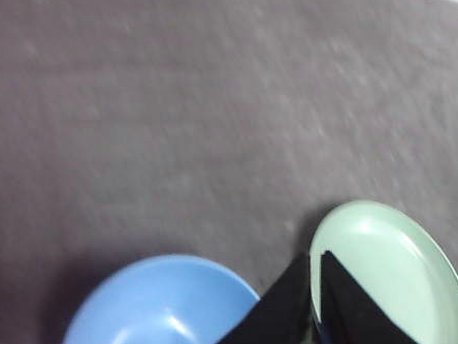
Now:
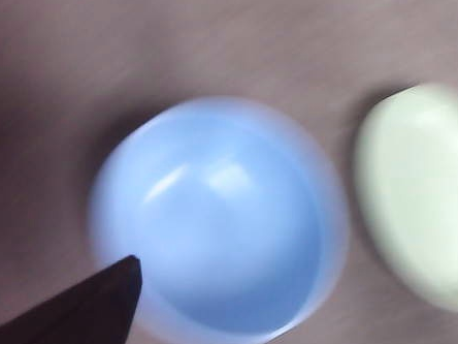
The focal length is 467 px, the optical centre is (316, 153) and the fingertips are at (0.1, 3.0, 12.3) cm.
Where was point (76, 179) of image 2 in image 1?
out of view
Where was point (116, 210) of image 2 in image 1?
out of view
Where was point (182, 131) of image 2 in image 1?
[134, 288]
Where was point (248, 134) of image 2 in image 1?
[197, 279]
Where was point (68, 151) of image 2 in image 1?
[31, 324]
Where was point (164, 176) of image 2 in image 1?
[122, 330]
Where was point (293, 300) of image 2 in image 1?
out of view
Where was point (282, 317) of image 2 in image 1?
out of view
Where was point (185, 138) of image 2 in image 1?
[138, 294]
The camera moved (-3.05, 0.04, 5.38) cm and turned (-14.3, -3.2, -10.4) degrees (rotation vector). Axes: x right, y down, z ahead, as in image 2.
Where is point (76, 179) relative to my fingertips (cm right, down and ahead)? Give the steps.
Match in image 1: out of view, so can't triangulate
Estimated depth ≈ 27.3 cm
Right of the camera = (x - centre x) · depth / focal length = (76 - 316) · 27.3 / 467 = -14.0 cm
Down from the camera = (y - centre y) · depth / focal length = (179 - 153) · 27.3 / 467 = 1.5 cm
From the fingertips = (right, down, depth) - fingertips = (-14.0, 1.5, 27.3) - (0.1, 3.0, 12.3) = (-14.1, -1.5, 15.0) cm
Would closing now pinch that exact spot? no
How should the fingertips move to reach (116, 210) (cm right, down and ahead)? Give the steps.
Match in image 1: out of view, so can't triangulate
Estimated depth ≈ 25.0 cm
Right of the camera = (x - centre x) · depth / focal length = (116 - 316) · 25.0 / 467 = -10.7 cm
Down from the camera = (y - centre y) · depth / focal length = (210 - 153) · 25.0 / 467 = 3.1 cm
From the fingertips = (right, down, depth) - fingertips = (-10.7, 3.1, 25.0) - (0.1, 3.0, 12.3) = (-10.8, 0.1, 12.7) cm
Would closing now pinch that exact spot? no
